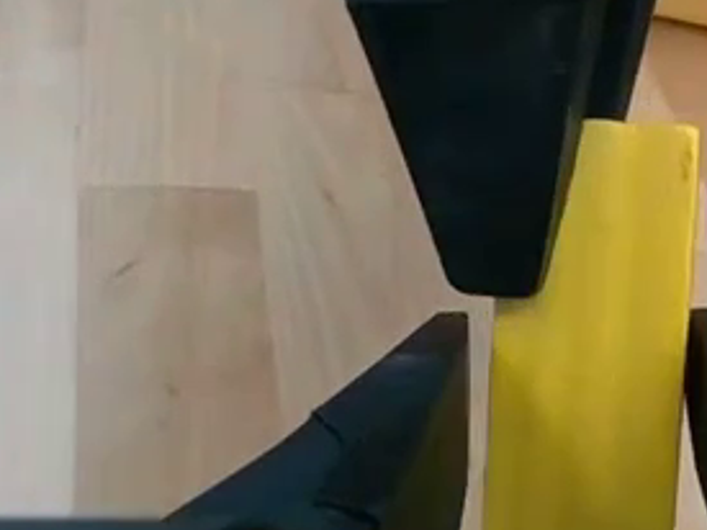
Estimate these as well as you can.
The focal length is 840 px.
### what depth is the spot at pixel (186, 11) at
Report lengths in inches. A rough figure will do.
11

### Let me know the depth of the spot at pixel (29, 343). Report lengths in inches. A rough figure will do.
8

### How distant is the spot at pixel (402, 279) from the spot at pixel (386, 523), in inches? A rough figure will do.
8

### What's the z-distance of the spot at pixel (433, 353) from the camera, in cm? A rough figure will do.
9

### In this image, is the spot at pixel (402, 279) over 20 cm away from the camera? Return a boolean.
True

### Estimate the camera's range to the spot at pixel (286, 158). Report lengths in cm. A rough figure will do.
27

